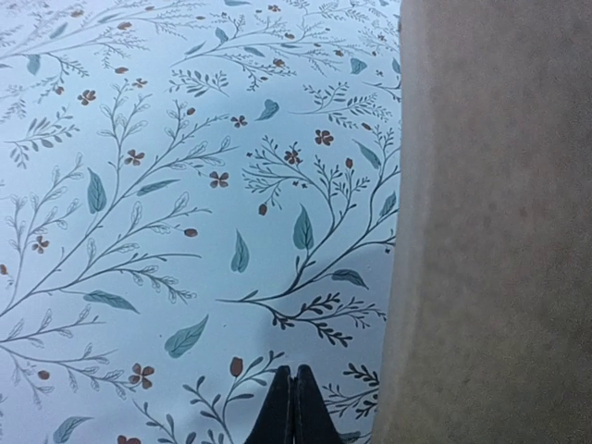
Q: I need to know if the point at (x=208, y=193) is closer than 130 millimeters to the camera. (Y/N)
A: N
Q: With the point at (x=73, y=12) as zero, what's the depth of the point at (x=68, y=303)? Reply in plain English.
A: That's about -93 millimeters.
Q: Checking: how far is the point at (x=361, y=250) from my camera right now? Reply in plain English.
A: It's roughly 215 millimeters from the lens.
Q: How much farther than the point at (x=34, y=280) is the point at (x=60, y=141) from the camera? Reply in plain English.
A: 39 millimeters.
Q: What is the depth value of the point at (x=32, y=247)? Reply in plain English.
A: Estimated at 152 millimeters.
